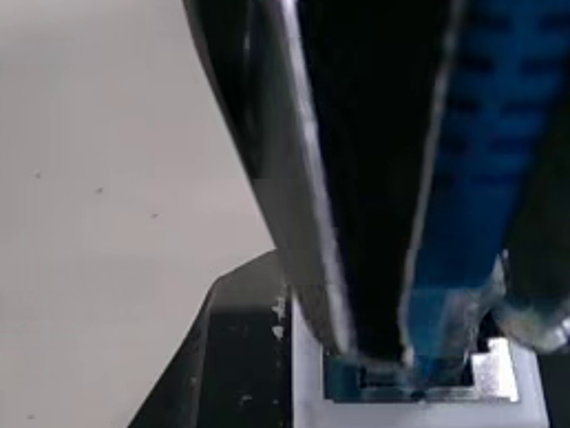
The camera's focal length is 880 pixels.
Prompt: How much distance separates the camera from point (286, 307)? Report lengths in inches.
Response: 3.0 in

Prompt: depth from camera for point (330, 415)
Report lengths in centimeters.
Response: 6.6 cm

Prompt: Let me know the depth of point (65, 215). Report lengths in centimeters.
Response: 11.7 cm

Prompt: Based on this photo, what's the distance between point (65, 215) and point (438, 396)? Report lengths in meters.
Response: 0.066 m

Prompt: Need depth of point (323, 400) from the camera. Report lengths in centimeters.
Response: 6.7 cm

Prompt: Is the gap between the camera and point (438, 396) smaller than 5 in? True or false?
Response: true

